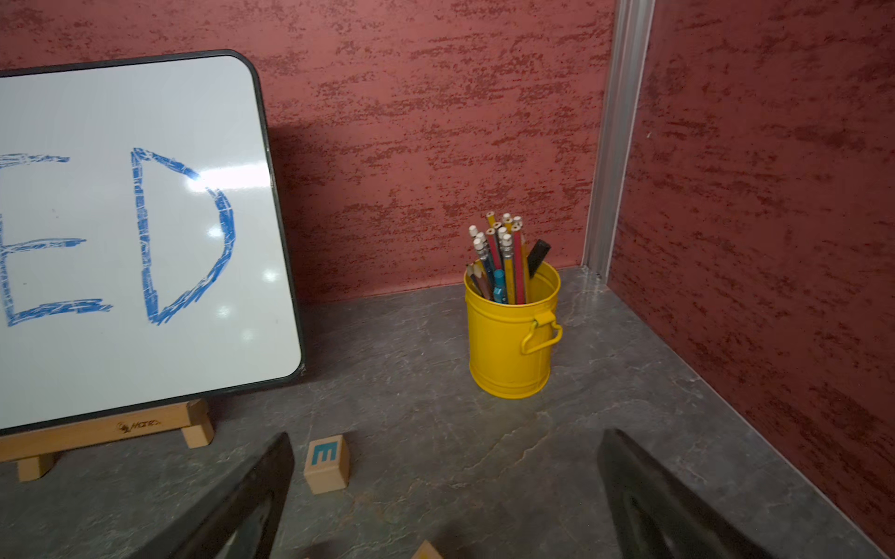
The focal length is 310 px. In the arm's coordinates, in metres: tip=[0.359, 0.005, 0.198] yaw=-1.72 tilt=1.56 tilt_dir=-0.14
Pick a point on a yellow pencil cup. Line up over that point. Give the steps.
Yellow pencil cup: pixel (511, 338)
Where the gripper would land: below the image
Error right in the image ≈ 0.050 m
Error up in the image ≈ 0.173 m
Image right, in the arm's axes = (cos(yaw), sin(yaw)) = (cos(-1.72), sin(-1.72)) = (-0.149, -0.989)
Image up, in the arm's axes = (-sin(yaw), cos(yaw)) = (0.989, -0.149)
Move = error right * image right + error up * image up = 0.050 * (-0.149, -0.989) + 0.173 * (0.989, -0.149) = (0.164, -0.075) m
Goal = tip + move = (0.359, 0.005) + (0.164, -0.075) = (0.523, -0.070) m
Distance to move = sqrt(0.164^2 + (-0.075)^2) = 0.180 m
Lined up before the move (within 0.02 m)? 0.180 >= 0.02, so no
